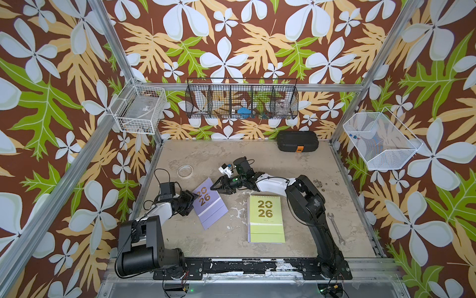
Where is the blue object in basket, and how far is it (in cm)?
(243, 112), 95.9 cm
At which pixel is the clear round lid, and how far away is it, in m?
(185, 171), 1.075 m
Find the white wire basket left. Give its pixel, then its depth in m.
(138, 110), 0.867 m
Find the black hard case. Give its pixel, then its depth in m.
(293, 141), 1.169 m
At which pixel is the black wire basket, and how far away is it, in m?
(218, 98), 1.014 m
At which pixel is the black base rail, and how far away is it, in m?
(311, 267), 0.759 m
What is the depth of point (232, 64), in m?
0.875
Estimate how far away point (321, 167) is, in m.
1.108
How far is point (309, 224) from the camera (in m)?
0.587
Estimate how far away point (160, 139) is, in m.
1.245
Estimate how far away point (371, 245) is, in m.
0.832
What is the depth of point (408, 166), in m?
0.706
